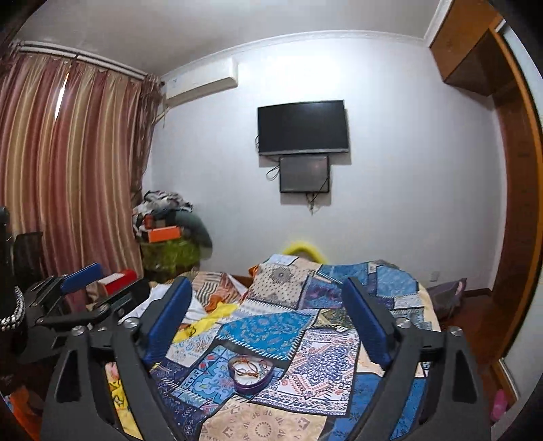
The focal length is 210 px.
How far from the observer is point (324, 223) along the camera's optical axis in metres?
1.663

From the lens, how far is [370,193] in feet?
4.908

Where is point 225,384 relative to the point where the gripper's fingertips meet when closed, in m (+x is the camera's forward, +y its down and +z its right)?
(0.221, 0.308, -0.085)

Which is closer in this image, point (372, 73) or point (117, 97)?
point (372, 73)

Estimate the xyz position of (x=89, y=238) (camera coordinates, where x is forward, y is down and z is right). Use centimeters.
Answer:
(135.5, 12.6, -152.6)

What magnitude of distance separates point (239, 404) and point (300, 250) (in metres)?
1.496

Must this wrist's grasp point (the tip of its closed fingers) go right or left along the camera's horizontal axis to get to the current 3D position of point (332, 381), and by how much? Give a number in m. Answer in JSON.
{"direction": "right", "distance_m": 0.131}

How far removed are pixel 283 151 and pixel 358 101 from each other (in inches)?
31.02

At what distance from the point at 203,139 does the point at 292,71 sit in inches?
42.81

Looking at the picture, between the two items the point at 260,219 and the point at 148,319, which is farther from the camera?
the point at 260,219

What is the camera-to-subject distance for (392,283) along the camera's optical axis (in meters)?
0.791

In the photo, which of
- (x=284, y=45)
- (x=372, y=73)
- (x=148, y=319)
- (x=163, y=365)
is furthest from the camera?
(x=284, y=45)

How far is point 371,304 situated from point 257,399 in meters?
0.329

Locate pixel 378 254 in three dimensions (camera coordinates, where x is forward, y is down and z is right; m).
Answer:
(1.543, 0.246, 0.944)

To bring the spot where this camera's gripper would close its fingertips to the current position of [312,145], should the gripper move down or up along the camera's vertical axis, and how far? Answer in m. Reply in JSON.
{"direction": "up", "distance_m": 0.654}

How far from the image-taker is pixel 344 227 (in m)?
1.610

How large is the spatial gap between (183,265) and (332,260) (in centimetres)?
130.1

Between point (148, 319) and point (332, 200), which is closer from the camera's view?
point (148, 319)

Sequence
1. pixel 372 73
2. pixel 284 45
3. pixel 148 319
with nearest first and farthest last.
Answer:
pixel 148 319 → pixel 372 73 → pixel 284 45

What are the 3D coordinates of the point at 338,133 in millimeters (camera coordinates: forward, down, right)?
(1446, -702, 576)

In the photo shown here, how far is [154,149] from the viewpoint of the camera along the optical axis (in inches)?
84.07

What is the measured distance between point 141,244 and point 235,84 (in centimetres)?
176.5

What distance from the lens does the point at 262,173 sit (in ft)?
5.794

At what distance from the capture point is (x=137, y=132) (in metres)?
1.849

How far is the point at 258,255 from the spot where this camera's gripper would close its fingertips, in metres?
1.791

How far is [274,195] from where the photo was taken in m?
1.763

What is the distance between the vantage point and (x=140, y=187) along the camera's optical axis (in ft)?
6.629
